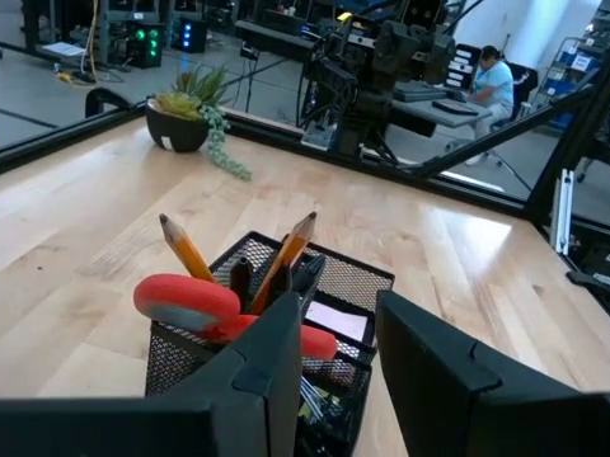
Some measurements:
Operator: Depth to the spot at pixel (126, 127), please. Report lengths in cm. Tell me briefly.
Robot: I'd estimate 63.1 cm.
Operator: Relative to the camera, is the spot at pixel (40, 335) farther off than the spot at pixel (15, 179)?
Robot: No
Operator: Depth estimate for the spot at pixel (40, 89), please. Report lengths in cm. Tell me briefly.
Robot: The spot at pixel (40, 89) sits about 312.2 cm away.
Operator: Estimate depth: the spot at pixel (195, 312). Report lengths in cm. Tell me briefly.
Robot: Around 12.3 cm.
